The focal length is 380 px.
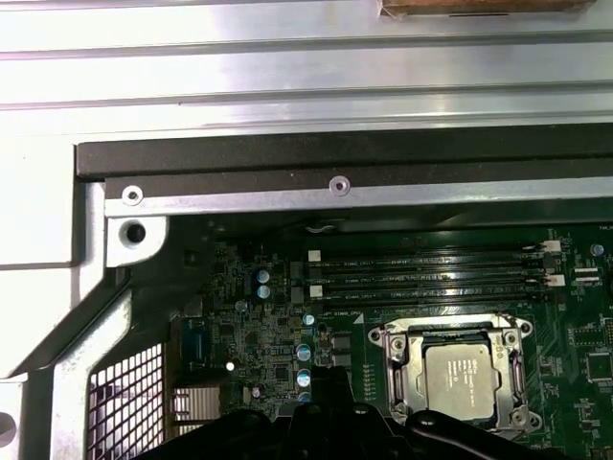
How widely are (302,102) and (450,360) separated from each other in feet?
0.654

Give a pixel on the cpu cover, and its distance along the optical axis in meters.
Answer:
(397, 376), 0.226 meters

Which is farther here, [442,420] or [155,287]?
[155,287]

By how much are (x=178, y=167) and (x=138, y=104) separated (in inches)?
8.56

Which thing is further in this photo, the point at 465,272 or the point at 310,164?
the point at 465,272

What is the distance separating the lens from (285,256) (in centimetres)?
23.9

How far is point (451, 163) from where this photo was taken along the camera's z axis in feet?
0.305

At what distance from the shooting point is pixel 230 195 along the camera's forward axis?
0.091 meters

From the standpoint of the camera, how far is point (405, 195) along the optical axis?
0.092 metres

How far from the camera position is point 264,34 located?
279 mm

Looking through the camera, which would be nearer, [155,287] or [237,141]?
[237,141]

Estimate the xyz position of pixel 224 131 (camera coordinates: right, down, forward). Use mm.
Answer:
(-59, -74, 271)

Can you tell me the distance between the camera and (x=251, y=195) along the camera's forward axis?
0.091 m

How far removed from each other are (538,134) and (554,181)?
1.2 cm

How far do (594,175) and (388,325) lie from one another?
15.8 cm

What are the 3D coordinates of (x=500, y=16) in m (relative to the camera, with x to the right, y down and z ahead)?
(0.146, -0.164, 0.282)

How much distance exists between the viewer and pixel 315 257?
22.1 centimetres

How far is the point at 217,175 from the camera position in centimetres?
9.1
